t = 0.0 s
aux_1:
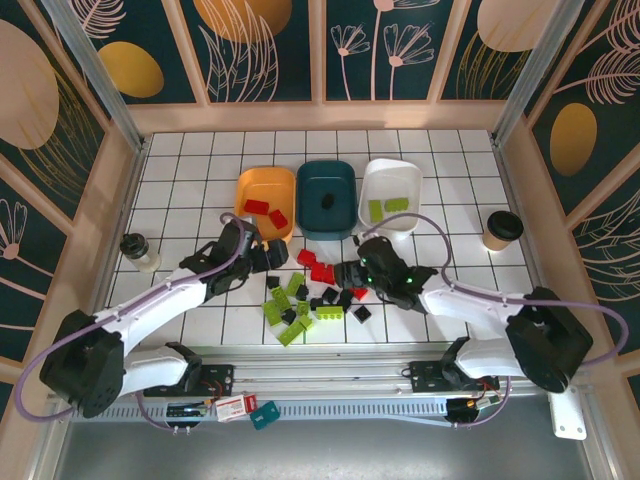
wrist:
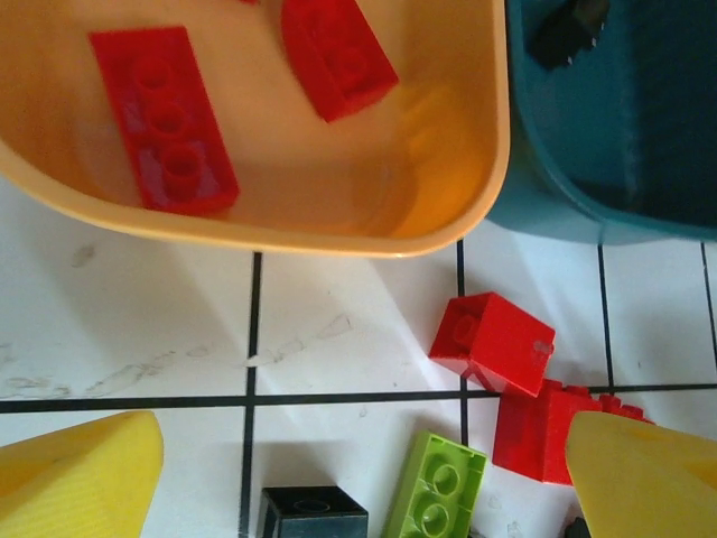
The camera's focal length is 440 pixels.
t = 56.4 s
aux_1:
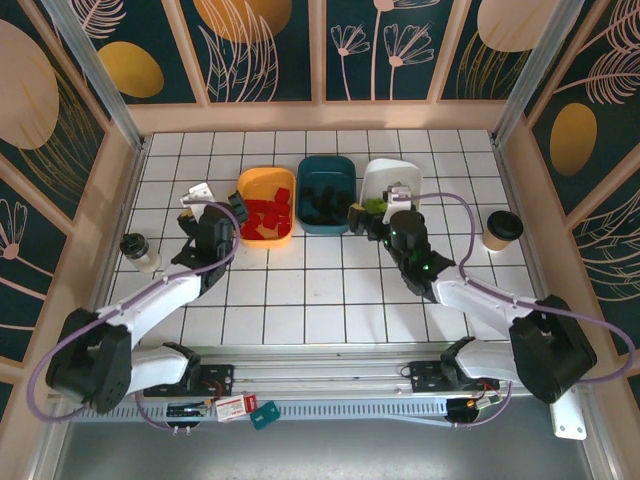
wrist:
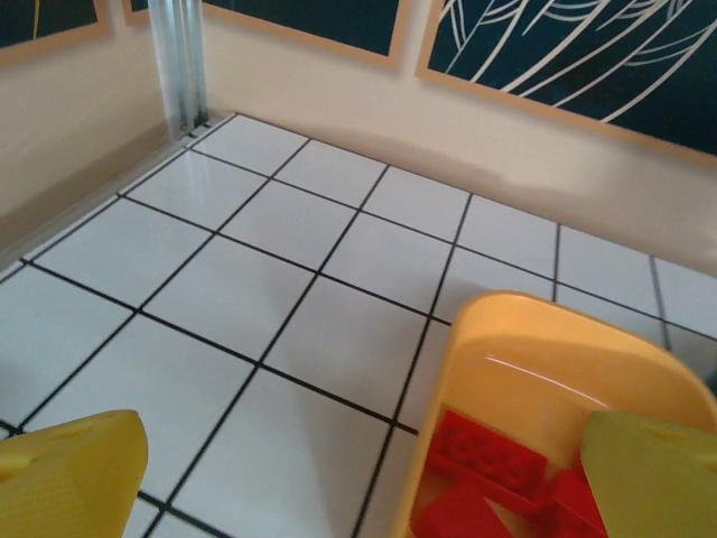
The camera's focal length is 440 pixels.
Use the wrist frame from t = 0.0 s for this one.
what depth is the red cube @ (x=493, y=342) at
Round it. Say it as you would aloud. seven inches
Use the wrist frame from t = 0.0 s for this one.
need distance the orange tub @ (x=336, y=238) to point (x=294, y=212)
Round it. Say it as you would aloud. three inches
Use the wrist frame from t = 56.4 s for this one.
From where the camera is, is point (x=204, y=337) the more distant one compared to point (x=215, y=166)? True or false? false
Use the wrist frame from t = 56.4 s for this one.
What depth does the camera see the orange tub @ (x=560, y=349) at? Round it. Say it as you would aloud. twelve inches
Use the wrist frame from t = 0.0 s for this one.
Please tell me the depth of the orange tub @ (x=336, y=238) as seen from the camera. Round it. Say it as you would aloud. five inches
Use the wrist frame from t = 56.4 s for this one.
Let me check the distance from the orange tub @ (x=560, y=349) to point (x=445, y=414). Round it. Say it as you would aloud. four inches
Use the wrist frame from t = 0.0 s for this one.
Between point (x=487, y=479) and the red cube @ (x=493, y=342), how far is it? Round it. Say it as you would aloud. three inches
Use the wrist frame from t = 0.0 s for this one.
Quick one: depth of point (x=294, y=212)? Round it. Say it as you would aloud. seven inches
